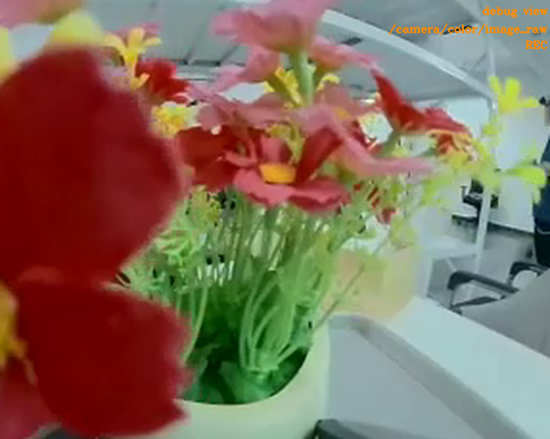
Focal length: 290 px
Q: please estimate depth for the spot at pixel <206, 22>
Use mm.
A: 919
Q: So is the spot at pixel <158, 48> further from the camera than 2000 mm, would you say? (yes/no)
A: No
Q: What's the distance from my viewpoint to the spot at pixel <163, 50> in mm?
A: 1117
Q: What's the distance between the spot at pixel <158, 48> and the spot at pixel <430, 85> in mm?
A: 1405
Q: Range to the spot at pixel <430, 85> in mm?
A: 1587
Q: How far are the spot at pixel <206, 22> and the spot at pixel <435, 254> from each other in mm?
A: 1414
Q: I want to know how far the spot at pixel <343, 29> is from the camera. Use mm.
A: 999
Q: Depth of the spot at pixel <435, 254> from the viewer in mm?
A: 1449
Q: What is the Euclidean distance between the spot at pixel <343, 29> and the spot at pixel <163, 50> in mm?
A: 701
